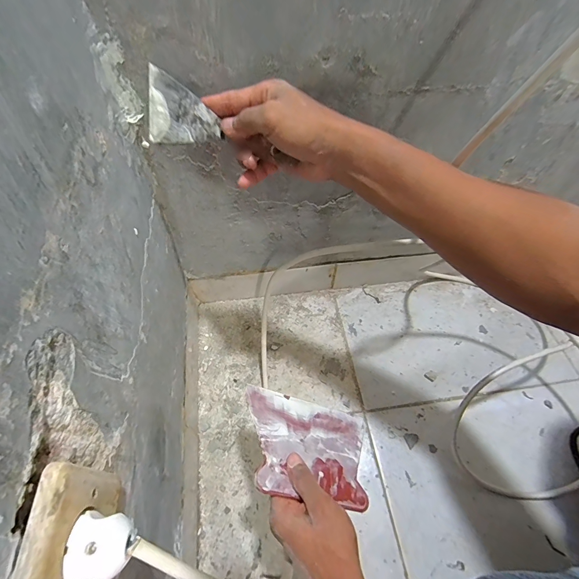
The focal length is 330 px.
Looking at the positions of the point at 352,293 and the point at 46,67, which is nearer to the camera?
the point at 46,67

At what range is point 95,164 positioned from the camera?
286mm

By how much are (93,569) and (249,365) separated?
45.2 centimetres

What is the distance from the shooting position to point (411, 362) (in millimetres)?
624

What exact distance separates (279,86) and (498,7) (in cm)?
24.1

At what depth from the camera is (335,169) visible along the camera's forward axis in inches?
12.23

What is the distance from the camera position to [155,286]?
0.409m

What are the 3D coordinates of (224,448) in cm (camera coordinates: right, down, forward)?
(-10.6, 26.0, 54.7)

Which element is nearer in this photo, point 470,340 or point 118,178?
point 118,178

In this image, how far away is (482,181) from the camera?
276 millimetres

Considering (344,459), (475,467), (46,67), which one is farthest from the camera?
(475,467)

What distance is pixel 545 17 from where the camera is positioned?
349mm

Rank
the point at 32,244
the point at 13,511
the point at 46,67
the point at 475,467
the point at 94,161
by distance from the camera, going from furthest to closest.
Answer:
the point at 475,467
the point at 94,161
the point at 46,67
the point at 32,244
the point at 13,511

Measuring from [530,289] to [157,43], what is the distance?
1.333 ft

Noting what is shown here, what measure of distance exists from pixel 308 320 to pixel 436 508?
0.366 m

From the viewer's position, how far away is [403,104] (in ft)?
1.331

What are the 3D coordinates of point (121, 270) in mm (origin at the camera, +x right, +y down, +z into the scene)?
(-159, -18, 316)

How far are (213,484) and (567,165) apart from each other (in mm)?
740

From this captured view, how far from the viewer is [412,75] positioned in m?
0.378

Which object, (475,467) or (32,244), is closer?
(32,244)

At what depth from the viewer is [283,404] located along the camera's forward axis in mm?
426

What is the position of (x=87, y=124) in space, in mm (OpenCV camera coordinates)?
(-170, -139, 280)

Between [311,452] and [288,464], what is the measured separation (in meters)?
0.039
